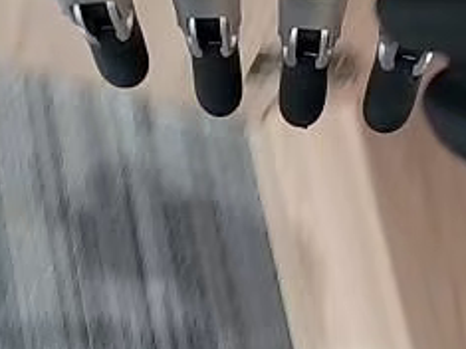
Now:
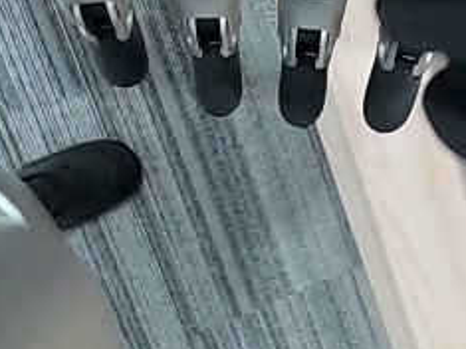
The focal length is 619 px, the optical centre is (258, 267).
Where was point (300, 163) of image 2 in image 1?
out of view
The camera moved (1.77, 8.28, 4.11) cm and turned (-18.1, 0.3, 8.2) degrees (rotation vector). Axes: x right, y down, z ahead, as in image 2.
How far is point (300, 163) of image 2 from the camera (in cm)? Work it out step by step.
Same point in image 1: out of view, so can't triangulate
Depth ≈ 64.3 cm
